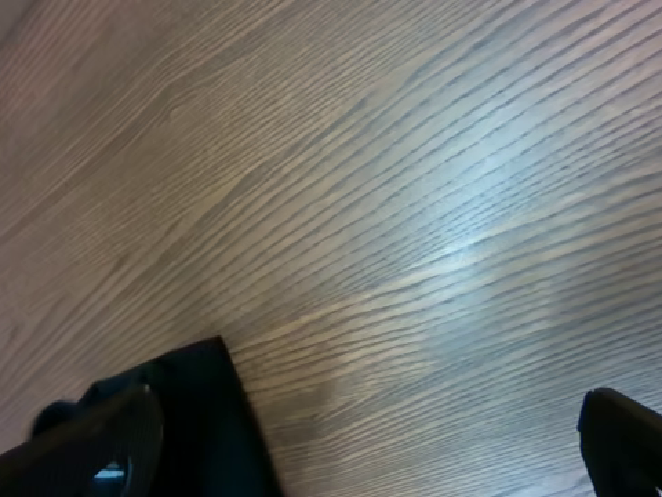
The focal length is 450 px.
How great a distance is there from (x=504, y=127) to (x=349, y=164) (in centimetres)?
10.7

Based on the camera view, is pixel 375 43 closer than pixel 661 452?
No

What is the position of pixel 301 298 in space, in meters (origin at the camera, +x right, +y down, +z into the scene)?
(-0.022, 0.039, 0.347)

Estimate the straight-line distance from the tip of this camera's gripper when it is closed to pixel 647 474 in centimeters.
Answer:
5.1

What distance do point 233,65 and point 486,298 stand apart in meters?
0.258

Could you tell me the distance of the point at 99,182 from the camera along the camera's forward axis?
0.430m

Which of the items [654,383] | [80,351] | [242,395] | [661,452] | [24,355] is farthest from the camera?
[24,355]

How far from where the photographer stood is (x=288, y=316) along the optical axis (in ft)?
1.162

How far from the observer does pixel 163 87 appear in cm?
38.6

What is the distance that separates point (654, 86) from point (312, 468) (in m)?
0.353

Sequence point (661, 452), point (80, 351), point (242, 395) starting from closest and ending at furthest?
point (661, 452) → point (242, 395) → point (80, 351)

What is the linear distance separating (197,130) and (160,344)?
193 mm

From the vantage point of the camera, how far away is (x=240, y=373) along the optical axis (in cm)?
38.1

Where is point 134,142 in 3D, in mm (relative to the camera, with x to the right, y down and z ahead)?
(-171, -93, 406)

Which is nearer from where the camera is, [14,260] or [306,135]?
[306,135]

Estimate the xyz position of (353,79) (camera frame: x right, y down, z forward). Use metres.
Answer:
(0.016, -0.118, 0.311)

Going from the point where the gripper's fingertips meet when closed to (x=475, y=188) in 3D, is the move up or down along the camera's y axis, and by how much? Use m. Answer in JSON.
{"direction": "up", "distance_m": 0.073}

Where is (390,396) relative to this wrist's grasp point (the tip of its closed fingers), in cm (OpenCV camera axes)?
(3.6, 7.3, 22.8)

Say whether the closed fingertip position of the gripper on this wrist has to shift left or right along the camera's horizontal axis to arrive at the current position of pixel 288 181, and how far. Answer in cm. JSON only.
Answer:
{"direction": "left", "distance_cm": 3.9}

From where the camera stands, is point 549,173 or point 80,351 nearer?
point 549,173

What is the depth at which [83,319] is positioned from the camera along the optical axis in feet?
1.508

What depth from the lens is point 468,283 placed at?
0.951ft

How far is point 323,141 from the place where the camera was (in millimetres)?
326

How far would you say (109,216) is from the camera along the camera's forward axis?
429 mm

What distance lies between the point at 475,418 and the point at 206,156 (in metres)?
0.286

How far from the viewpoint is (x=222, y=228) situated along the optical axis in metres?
0.373
